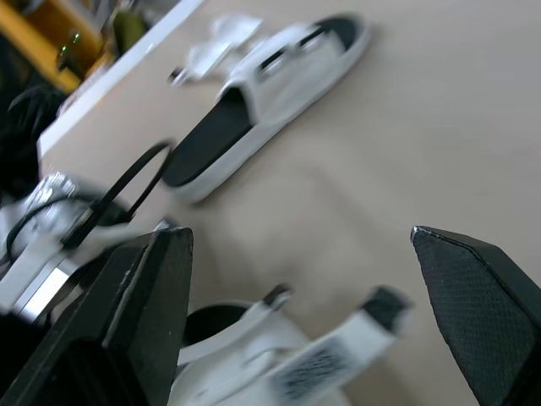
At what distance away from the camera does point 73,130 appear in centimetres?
63.3

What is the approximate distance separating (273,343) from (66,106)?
32.72 inches

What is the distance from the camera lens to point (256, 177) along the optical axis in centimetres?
29.9

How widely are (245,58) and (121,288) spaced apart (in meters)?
0.28

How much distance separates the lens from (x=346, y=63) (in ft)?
1.05

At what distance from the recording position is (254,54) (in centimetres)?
29.0

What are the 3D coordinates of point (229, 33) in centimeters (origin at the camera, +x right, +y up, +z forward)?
(-4.4, 19.5, 37.2)

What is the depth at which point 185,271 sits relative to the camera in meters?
0.09

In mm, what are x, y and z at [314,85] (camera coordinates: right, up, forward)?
(44, 116, 316)

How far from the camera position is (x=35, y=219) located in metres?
0.25

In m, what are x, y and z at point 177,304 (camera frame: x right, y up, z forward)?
(-0.023, -0.024, 0.082)

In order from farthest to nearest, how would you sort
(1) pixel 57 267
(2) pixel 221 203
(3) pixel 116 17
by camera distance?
(3) pixel 116 17 > (2) pixel 221 203 > (1) pixel 57 267

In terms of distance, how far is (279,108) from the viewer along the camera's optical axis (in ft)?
1.02

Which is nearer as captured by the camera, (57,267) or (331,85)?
(57,267)

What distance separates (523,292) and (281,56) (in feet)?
0.89

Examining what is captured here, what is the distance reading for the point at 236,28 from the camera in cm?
36.9

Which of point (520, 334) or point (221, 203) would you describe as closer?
point (520, 334)

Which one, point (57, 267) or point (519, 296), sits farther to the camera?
point (57, 267)

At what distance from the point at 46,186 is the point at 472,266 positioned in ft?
1.03

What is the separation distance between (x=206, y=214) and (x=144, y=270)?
9.46 inches

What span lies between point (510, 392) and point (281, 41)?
0.29 m

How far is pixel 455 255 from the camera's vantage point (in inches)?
3.15

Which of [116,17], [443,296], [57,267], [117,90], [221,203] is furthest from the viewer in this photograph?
[116,17]
